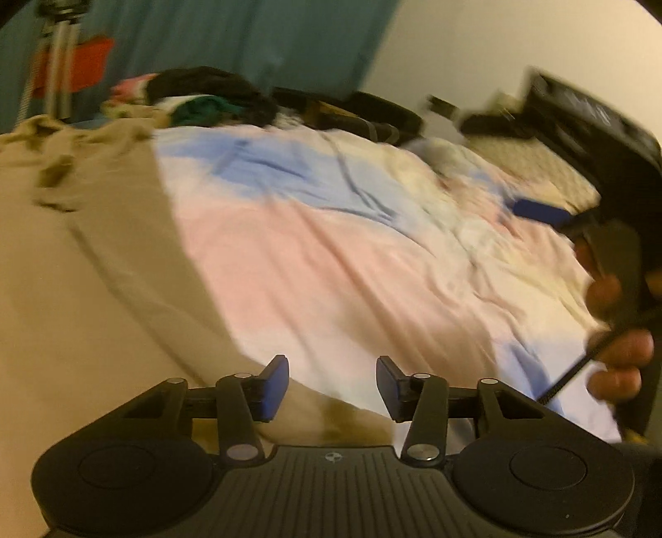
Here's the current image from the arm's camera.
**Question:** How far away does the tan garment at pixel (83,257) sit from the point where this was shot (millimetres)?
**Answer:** Approximately 203 mm

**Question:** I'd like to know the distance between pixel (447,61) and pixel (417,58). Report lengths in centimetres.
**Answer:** Approximately 20.8 cm

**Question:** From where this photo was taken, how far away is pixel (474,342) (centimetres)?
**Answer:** Approximately 28.7 cm

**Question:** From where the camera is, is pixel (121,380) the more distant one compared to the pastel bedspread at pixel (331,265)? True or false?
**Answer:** False

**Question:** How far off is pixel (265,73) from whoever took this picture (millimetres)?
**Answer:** Approximately 1304 mm

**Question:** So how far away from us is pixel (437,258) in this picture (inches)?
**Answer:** Approximately 17.3 in

